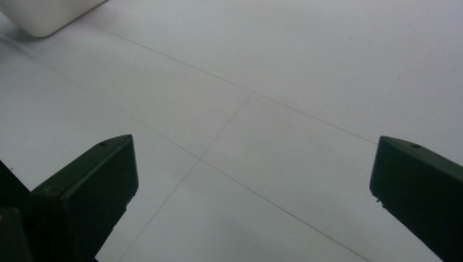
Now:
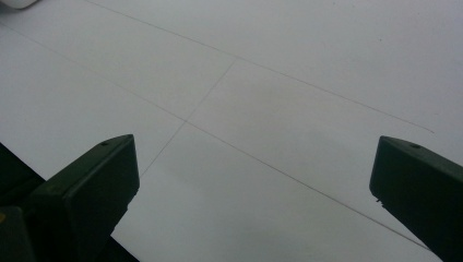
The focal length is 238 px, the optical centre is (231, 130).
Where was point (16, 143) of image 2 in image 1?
[29, 175]
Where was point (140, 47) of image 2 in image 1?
[155, 78]
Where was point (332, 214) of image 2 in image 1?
out of view
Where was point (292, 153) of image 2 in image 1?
[310, 198]
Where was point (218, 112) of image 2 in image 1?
[233, 151]
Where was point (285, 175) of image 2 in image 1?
[303, 222]
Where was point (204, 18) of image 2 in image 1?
[219, 50]
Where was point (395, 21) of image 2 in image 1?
[413, 58]
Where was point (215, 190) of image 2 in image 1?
[230, 236]
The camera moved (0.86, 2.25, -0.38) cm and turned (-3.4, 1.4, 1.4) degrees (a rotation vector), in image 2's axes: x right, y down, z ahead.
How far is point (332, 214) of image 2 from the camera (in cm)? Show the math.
Same point in image 1: out of view, so can't triangulate
Estimated depth ~ 17.0 cm
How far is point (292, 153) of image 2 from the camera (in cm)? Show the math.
Same point in image 1: (310, 198)
Lens distortion: small
With the camera's turn undone = (310, 198) rotated by (3.4, -1.4, -1.4) degrees = (304, 181)
Shift in y = 181 - 153 = 28 px
Pixels from centre = 181 - 130 = 51 px
Depth = (focal length * move down - pixels from centre * move ahead) / shift = (238 * 2.25 - 51 * (-0.38)) / 28 = (535.5 - (-19.38)) / 28 = 554.88 / 28 = 19.8 cm
